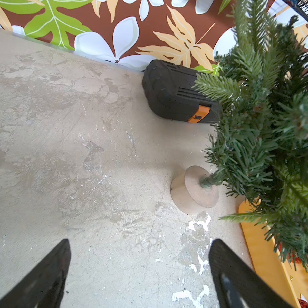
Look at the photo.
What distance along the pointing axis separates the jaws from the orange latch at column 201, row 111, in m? 0.368 meters.
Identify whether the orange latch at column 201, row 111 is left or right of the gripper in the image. Right.
